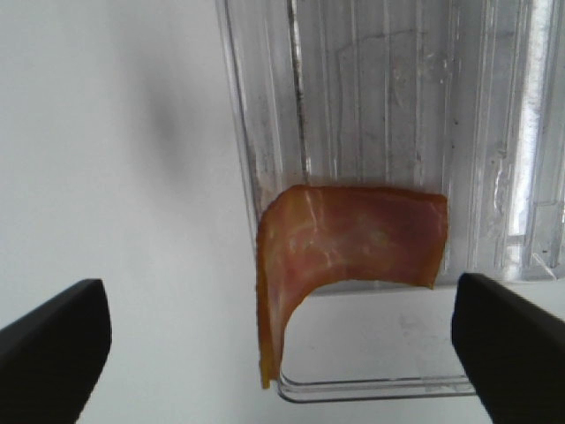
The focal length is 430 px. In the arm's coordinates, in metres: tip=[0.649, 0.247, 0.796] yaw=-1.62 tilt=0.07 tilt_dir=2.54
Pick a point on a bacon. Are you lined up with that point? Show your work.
Bacon: pixel (322, 236)
Spot straight below the gripper: (283, 241)
Error right in the image ≈ 0.015 m
Error up in the image ≈ -0.009 m
Image right, in the arm's axes = (cos(yaw), sin(yaw)) = (cos(-1.62), sin(-1.62)) = (-0.049, -0.999)
Image up, in the arm's axes = (-sin(yaw), cos(yaw)) = (0.999, -0.049)
Move = error right * image right + error up * image up = 0.015 * (-0.049, -0.999) + (-0.009) * (0.999, -0.049) = (-0.010, -0.015) m
Goal = tip + move = (0.649, 0.247) + (-0.010, -0.015) = (0.639, 0.232) m
Length of the move = sqrt((-0.010)^2 + (-0.015)^2) = 0.018 m
Lined up (within 0.02 m)? 0.018 < 0.02, so yes
